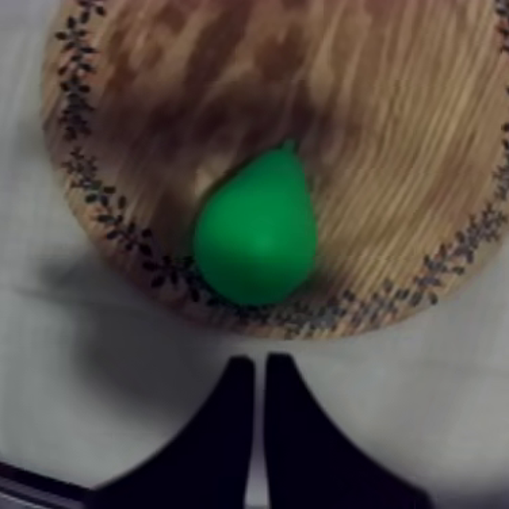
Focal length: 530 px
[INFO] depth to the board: 11.3 inches
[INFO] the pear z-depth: 9.6 inches
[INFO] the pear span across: 2.5 inches
